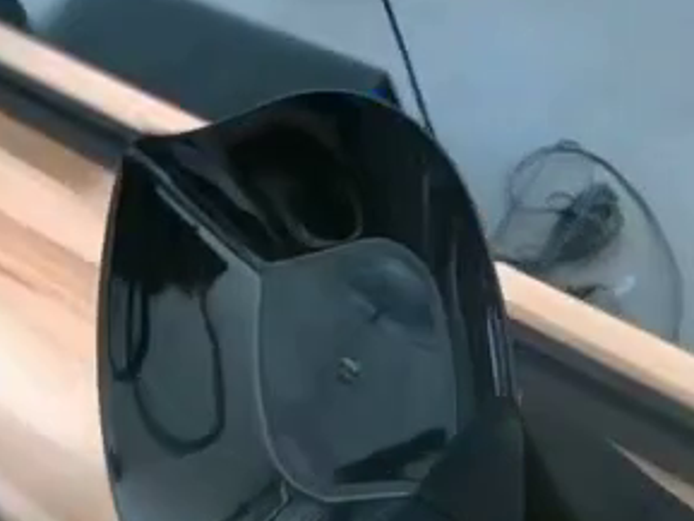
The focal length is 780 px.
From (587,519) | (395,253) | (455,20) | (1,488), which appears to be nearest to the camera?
(587,519)

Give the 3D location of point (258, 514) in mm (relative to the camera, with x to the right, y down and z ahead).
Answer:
(-15, 44, 135)

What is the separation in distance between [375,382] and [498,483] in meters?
0.062

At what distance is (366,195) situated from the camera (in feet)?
0.454

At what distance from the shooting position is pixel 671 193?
1162mm

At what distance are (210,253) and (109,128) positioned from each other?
246 mm

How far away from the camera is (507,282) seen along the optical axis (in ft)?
0.961

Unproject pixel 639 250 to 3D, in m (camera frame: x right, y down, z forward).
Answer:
(0.439, -0.015, 1.124)

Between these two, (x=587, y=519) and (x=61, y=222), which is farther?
(x=61, y=222)

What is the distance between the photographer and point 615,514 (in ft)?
0.221

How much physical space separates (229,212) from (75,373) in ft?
0.746

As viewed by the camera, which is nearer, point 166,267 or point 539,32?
point 166,267

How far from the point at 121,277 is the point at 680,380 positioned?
18.9 centimetres

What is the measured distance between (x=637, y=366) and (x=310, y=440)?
0.158 metres

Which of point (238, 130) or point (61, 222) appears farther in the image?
point (61, 222)

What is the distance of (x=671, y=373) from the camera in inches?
9.98

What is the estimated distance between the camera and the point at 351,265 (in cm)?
14.1

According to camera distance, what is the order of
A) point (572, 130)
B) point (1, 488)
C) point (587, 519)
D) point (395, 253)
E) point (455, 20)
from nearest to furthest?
point (587, 519) < point (395, 253) < point (1, 488) < point (572, 130) < point (455, 20)

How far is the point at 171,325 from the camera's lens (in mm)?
145

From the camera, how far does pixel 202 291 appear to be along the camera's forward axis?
0.145 meters

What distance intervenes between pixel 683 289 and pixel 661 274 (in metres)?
0.038

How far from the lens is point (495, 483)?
0.074m

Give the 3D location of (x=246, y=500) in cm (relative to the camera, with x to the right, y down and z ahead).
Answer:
(-1.7, 4.2, 13.7)
